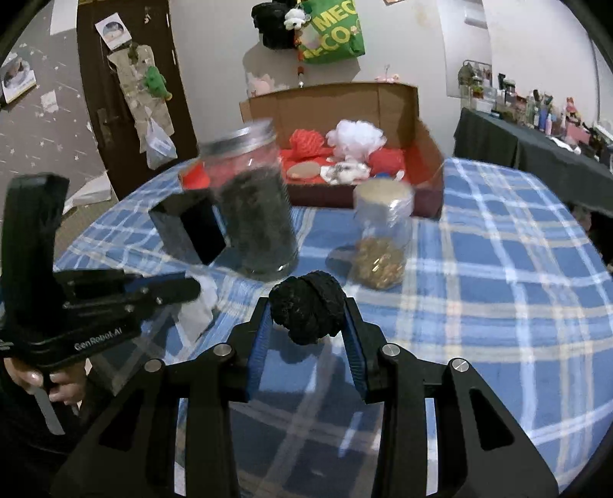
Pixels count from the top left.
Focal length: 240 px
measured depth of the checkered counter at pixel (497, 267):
6.5in
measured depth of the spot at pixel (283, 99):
17.0in
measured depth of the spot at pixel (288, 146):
19.7in
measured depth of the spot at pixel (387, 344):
3.0in
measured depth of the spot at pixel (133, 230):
13.0in
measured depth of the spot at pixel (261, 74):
46.1in
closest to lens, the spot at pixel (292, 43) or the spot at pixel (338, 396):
the spot at pixel (338, 396)
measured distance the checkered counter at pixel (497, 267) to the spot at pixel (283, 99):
18.8in
